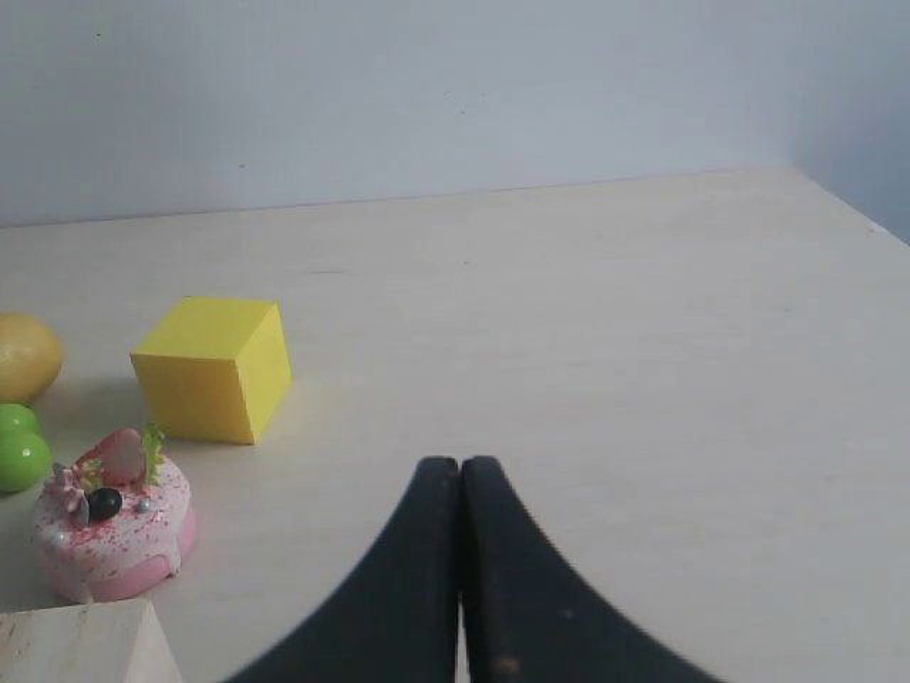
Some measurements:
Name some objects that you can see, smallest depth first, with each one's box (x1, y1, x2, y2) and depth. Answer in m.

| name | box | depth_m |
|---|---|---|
| white wooden block | [0, 599, 182, 683] | 0.231 |
| pink cake | [33, 425, 196, 603] | 0.296 |
| yellow cube | [131, 296, 291, 444] | 0.362 |
| yellow toy fruit | [0, 312, 64, 406] | 0.408 |

